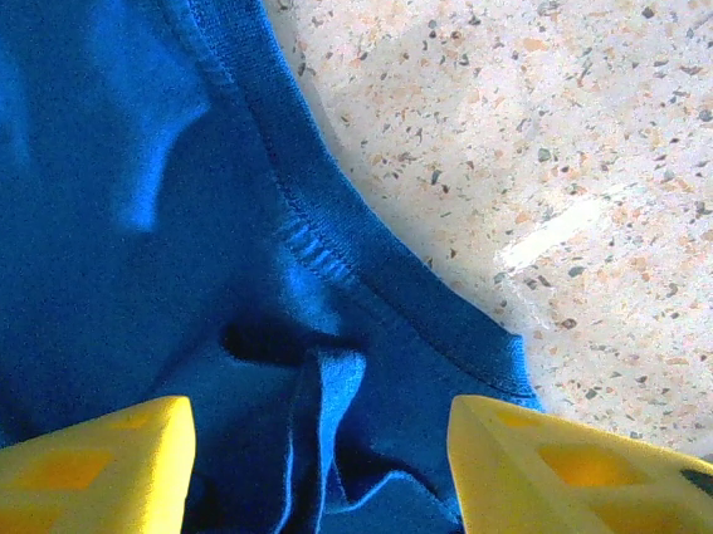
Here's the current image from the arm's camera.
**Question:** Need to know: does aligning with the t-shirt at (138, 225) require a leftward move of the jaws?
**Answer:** yes

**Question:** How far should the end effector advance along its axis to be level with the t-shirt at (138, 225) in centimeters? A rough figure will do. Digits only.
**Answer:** 7

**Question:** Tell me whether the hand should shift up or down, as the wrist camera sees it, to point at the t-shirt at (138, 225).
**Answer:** up

